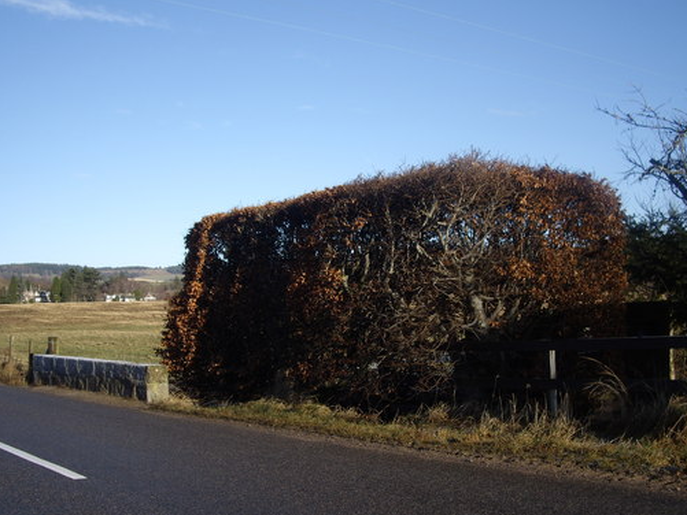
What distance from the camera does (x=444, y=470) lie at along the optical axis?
24.0ft

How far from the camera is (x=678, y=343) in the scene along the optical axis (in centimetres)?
810

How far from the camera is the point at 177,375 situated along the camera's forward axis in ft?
51.3

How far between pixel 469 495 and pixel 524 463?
153 centimetres

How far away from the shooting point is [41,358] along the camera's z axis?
66.1 ft

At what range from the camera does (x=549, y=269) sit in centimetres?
1028

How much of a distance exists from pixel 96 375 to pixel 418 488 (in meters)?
12.6

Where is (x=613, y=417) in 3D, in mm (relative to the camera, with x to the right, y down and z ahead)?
(3355, 1982, 8773)

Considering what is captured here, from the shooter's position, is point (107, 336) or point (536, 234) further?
point (107, 336)

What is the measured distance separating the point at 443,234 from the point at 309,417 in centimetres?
356

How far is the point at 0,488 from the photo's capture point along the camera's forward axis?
22.6ft

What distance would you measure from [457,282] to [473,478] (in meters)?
4.30

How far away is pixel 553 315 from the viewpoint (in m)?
10.7

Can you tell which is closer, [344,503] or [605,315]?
[344,503]

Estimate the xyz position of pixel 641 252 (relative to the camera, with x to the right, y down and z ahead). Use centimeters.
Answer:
(419, -7, 1001)

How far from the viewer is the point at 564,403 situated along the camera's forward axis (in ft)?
29.8

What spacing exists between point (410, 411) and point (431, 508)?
17.6ft

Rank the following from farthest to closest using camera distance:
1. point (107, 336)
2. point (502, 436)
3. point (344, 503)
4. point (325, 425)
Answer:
point (107, 336)
point (325, 425)
point (502, 436)
point (344, 503)

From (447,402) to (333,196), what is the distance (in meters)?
3.91

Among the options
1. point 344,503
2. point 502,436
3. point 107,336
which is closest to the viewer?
point 344,503

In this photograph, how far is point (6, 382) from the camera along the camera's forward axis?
20548mm

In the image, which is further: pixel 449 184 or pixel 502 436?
pixel 449 184

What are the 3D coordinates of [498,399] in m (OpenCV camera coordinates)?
(2.30, 2.10, 10.54)
